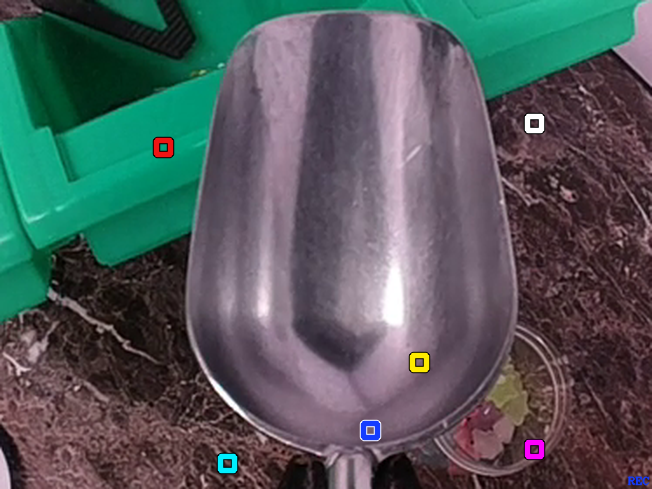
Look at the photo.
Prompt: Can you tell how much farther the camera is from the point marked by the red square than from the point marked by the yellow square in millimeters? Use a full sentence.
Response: Along the optical axis, the point marked by the red square is offset behind the point marked by the yellow square by 54 millimetres.

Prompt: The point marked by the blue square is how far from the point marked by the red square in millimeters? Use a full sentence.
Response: The estimated distance from the point marked by the blue square to the point marked by the red square is 91 millimetres.

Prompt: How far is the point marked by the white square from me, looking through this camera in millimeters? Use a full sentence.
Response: The camera's distance to the point marked by the white square comes out to 441 millimetres.

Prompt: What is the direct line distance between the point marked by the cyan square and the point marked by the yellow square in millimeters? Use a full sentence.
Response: As the crow flies, the point marked by the cyan square to the point marked by the yellow square is 252 millimetres.

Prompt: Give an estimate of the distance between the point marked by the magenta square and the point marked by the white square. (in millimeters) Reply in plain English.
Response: Straight-line distance, the point marked by the magenta square to the point marked by the white square: 245 millimetres.

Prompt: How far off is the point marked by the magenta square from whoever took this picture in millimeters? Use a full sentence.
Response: As far as I can tell, the point marked by the magenta square is 349 millimetres from the camera.

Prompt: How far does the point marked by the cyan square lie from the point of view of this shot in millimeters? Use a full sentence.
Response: The distance between the lens and the point marked by the cyan square is 311 millimetres.

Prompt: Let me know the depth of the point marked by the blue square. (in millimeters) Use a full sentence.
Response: The camera sees the point marked by the blue square at a depth of 88 millimetres.

